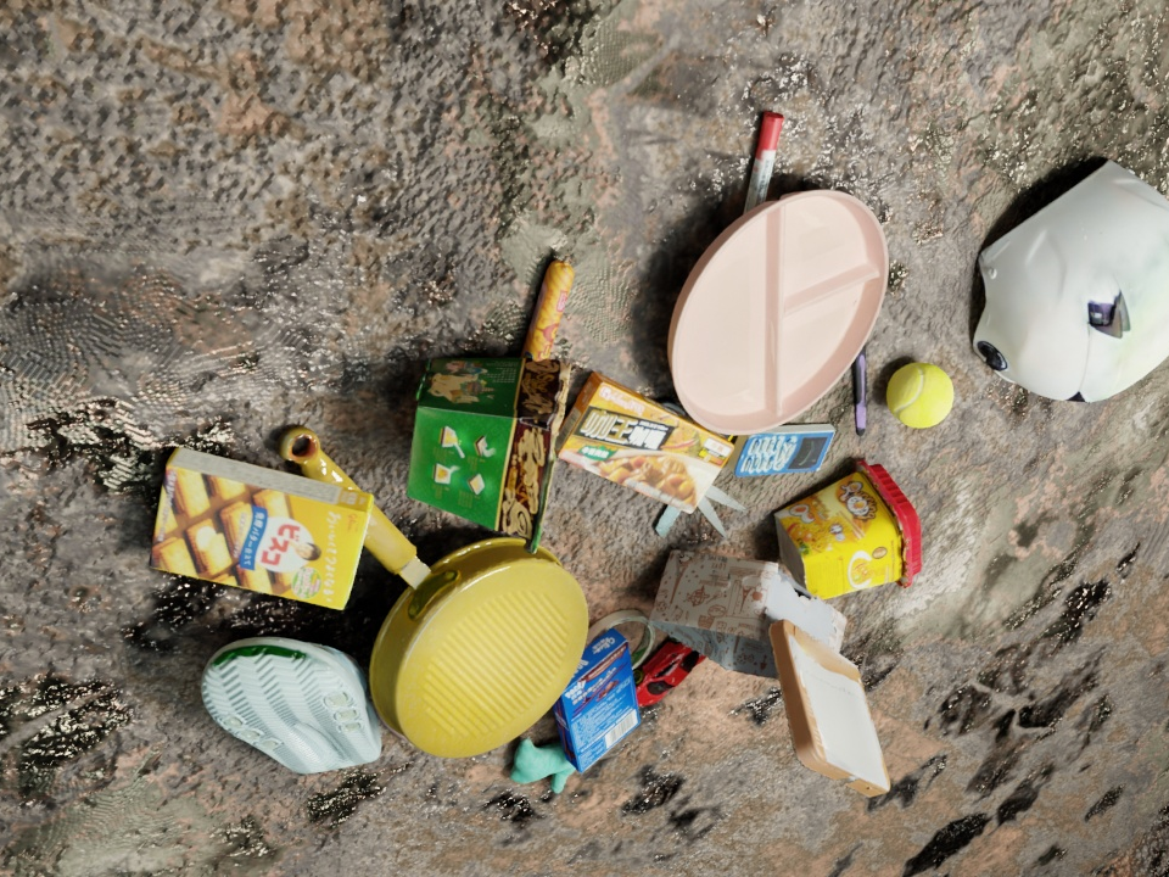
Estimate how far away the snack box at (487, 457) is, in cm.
83.4
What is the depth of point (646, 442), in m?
0.95
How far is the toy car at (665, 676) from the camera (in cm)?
118.4
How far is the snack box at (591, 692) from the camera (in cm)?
111.3
